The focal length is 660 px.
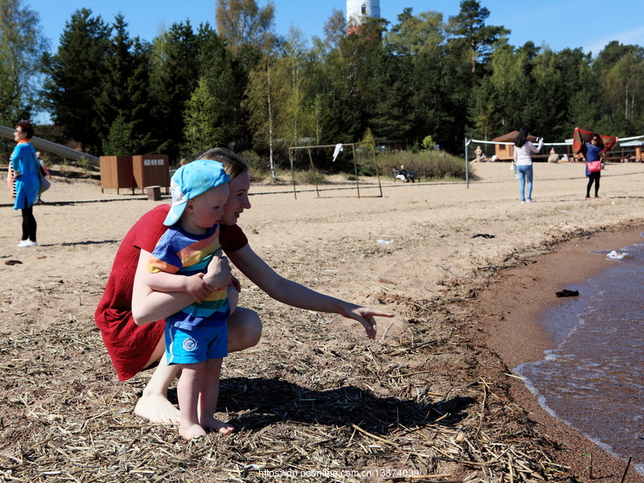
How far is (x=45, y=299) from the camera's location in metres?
5.63

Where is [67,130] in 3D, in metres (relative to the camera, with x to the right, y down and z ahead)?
(-13.08, -5.72, 34.33)

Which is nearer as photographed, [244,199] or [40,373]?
[244,199]

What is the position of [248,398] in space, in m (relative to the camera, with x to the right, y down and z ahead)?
(-0.40, 0.85, 3.58)

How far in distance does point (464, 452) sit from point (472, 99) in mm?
62707

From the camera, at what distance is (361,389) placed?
12.5 feet

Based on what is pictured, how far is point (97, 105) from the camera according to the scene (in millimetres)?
32152

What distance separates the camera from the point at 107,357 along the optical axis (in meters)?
4.25

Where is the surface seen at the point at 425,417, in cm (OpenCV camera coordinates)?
(54, 91, 343)

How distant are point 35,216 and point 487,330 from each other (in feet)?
44.3

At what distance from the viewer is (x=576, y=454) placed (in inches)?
126

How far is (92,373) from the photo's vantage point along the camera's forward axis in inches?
156

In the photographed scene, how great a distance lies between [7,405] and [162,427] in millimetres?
926

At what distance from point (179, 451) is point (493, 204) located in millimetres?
14974

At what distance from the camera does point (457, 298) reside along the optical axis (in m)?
6.49

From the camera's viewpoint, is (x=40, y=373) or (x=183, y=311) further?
(x=40, y=373)

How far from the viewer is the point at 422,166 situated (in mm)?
36076

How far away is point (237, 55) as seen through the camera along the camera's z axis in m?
50.7

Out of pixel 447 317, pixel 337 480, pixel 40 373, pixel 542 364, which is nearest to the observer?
pixel 337 480

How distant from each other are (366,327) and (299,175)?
32.0 m

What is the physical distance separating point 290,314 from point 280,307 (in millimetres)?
205

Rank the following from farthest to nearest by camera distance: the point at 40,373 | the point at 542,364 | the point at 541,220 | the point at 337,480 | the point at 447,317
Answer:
the point at 541,220, the point at 447,317, the point at 542,364, the point at 40,373, the point at 337,480

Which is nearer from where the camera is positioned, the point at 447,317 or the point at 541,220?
the point at 447,317
